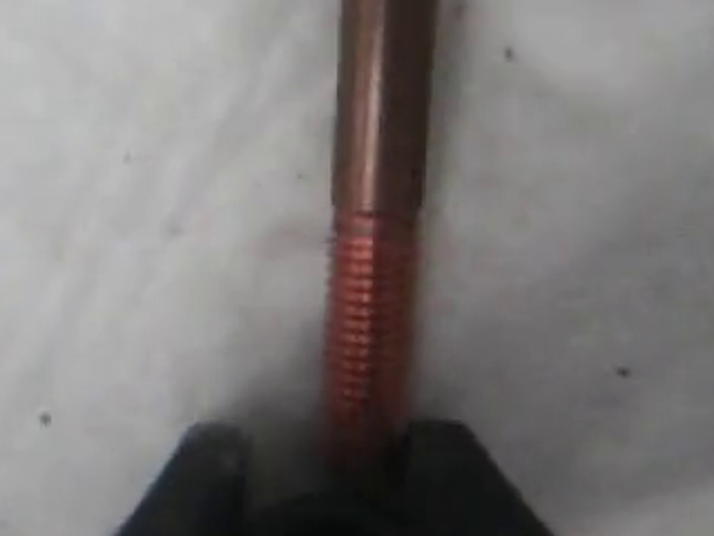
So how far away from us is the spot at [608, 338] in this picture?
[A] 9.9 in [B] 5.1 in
B
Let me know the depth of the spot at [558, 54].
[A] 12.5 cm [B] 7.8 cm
A
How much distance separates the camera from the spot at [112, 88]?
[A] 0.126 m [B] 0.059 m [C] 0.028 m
A
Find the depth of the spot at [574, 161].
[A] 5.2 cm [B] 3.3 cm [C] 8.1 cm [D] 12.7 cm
D
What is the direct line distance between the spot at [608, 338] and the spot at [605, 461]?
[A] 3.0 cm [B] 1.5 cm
B
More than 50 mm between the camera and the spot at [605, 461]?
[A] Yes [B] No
A
